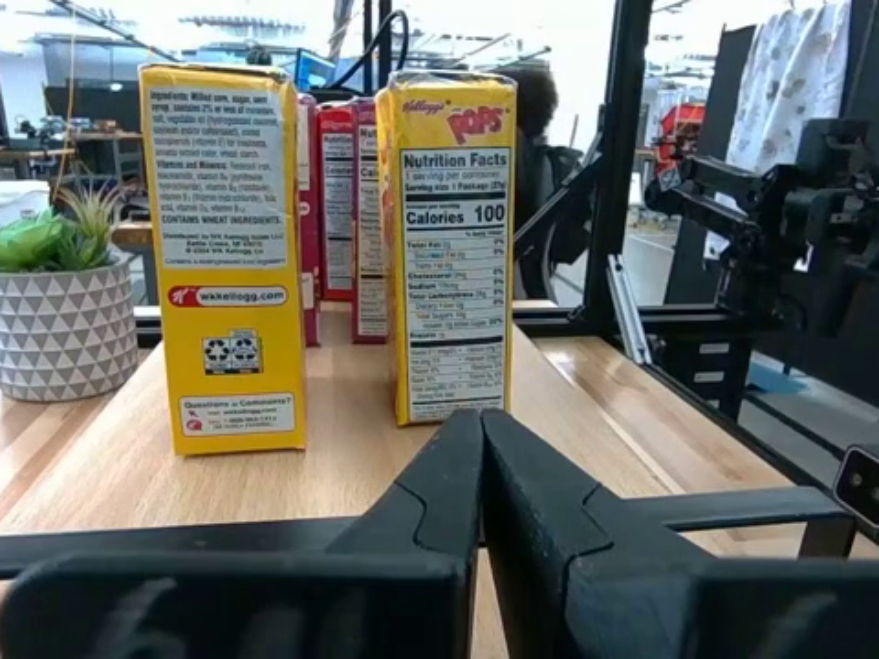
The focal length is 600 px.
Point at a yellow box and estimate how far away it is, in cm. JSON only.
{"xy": [217, 108], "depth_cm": 16.7}
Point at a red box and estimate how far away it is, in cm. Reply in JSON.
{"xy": [336, 116], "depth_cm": 36.1}
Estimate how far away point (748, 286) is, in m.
0.850
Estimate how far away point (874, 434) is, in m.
2.609
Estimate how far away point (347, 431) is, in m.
0.223
